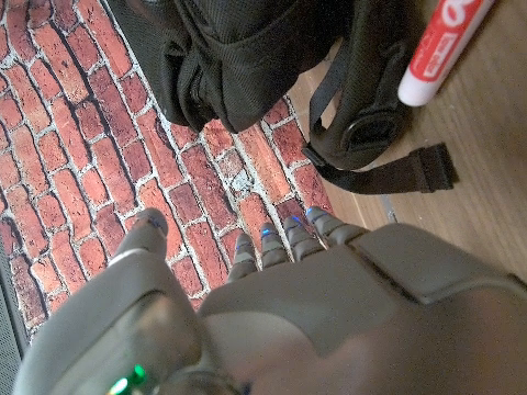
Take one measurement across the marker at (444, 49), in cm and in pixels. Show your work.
Actual span ≈ 1.8 cm
Opposite edges: (423, 35), (458, 58)
Apparent span = √((458 - 423)² + (58 - 35)²) = 42 px
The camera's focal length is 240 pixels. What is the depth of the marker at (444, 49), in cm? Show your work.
Distance = focal length · actual span / apparent span = 240 · 1.8 / 42 = 10.3 cm
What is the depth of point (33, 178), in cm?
64.5
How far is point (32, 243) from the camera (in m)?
0.641
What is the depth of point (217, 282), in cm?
56.9
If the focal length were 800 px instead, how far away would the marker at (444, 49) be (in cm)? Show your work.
Distance = focal length · actual span / apparent span = 800 · 1.8 / 42 = 34.3 cm
